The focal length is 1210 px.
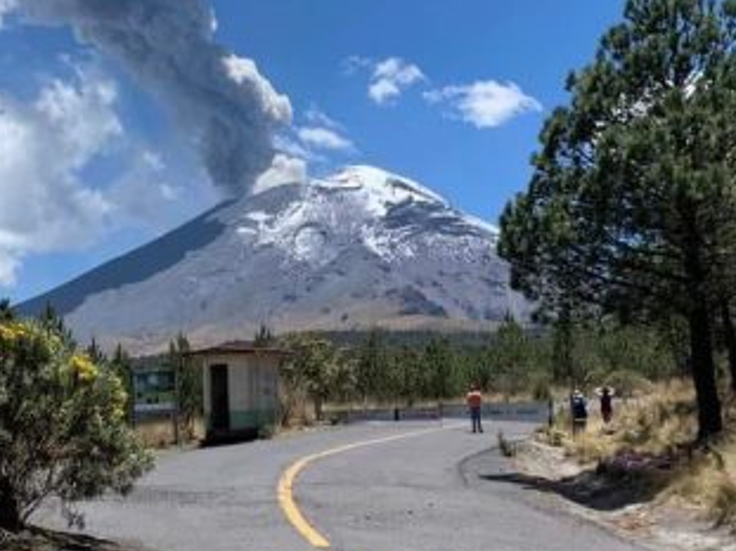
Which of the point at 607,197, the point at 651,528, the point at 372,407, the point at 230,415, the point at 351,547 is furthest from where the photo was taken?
the point at 372,407

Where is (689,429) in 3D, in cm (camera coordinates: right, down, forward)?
(727, 347, 2726)

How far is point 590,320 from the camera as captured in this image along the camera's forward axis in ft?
81.7

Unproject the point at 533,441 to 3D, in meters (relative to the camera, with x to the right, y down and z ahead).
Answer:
(4.53, 4.52, 33.08)

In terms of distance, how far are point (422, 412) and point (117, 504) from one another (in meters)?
39.9

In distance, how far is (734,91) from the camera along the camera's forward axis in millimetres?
23179

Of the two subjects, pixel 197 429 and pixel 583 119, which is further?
pixel 197 429

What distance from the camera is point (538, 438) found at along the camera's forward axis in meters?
34.0

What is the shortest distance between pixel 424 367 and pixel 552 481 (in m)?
44.3

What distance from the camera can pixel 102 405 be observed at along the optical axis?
12385 mm

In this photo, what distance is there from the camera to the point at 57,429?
11.9 meters

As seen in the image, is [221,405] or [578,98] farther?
[221,405]

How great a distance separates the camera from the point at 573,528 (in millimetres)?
16438

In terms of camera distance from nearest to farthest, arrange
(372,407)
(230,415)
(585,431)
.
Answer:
(585,431) < (230,415) < (372,407)

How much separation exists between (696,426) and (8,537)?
1830 cm

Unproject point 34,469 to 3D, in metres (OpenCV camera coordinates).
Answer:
(-3.26, 1.90, 11.99)

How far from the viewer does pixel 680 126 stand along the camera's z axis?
879 inches

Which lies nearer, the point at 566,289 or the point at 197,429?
the point at 566,289

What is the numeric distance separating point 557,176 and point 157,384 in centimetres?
2336

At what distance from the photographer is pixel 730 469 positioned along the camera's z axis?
1748cm

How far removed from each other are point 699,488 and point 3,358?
35.5 ft

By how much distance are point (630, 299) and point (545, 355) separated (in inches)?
1976

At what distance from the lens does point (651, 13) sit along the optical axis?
78.5 feet
